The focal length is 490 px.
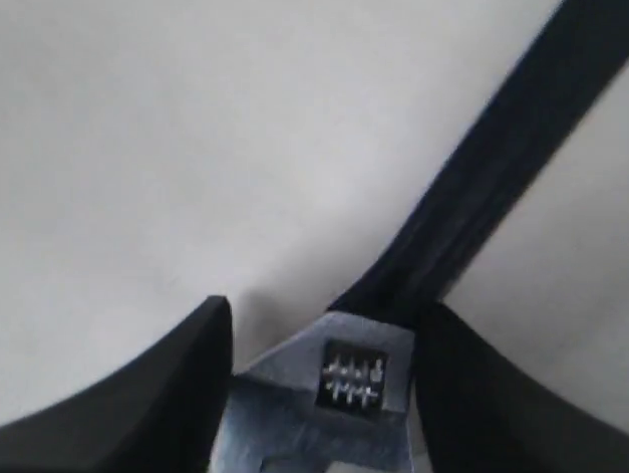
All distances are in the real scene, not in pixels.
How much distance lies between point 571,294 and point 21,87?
0.548 feet

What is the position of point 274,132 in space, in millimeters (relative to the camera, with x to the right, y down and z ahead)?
(-11, -30, 140)

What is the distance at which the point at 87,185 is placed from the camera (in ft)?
0.475

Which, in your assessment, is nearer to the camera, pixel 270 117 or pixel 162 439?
pixel 162 439

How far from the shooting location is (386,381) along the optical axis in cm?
11.9

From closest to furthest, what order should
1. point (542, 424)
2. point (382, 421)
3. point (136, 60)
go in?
point (542, 424)
point (382, 421)
point (136, 60)

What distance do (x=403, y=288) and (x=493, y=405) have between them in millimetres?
59

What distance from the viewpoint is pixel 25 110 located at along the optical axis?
14.9 centimetres

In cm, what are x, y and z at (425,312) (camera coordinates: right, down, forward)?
(2.6, 1.8, 11.6)

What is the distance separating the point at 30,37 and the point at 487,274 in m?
0.152

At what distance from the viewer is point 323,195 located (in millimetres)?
138

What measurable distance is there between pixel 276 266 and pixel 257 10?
7.5 cm

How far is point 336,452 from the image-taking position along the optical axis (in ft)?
0.394

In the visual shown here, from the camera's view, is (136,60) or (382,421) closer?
(382,421)

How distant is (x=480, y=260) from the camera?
5.16 inches

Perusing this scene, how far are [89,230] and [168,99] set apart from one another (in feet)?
0.145

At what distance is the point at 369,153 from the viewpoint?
0.137m

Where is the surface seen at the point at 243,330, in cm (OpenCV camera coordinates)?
(-2.0, 2.6, 13.7)

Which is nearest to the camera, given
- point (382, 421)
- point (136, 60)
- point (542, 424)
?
point (542, 424)

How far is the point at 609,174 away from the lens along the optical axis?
0.129 meters

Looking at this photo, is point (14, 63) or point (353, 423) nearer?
point (353, 423)

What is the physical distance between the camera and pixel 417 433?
13.1cm

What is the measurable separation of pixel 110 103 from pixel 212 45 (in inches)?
1.37
